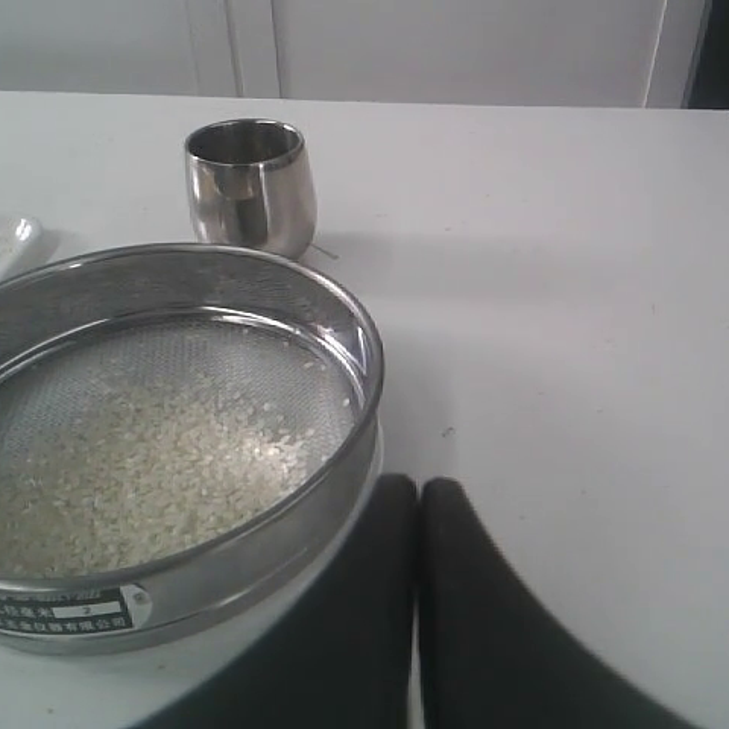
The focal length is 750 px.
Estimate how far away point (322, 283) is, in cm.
38.0
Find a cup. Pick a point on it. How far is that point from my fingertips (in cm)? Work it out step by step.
Where the fingertips would meet: pixel (415, 530), depth ≈ 12.0 cm
Cup: pixel (246, 166), depth ≈ 42.1 cm
Ahead = object depth - fingertip depth = 42.1 - 12.0 = 30.1 cm
Right of the fingertips ≈ -9.6 cm
Down from the fingertips ≈ -12.5 cm
Total distance = √(ahead² + right² + down²) = √(30.1² + (-9.6)² + (-12.5)²) = 34.0 cm
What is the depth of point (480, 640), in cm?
7.3
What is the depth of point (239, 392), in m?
0.38
